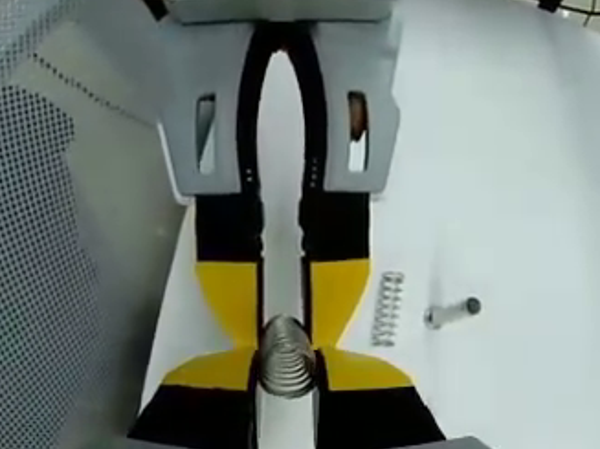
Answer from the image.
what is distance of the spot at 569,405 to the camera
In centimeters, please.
23.9 cm
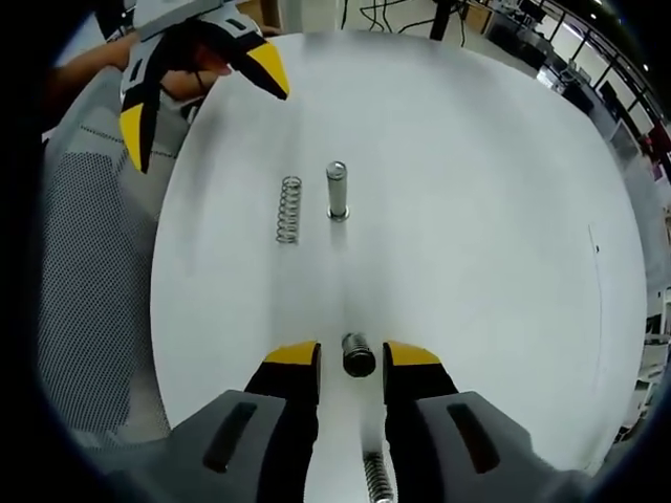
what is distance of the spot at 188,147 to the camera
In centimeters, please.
19.7 cm
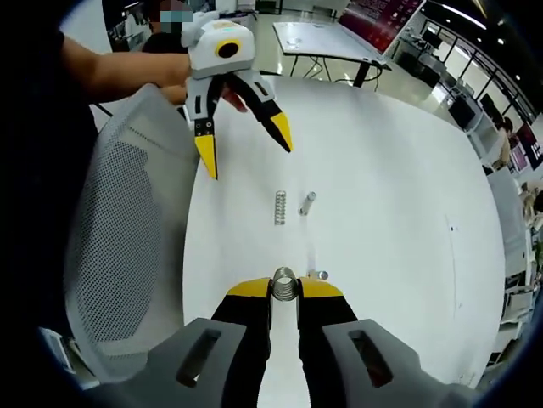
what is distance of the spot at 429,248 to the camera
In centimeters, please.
26.7 cm
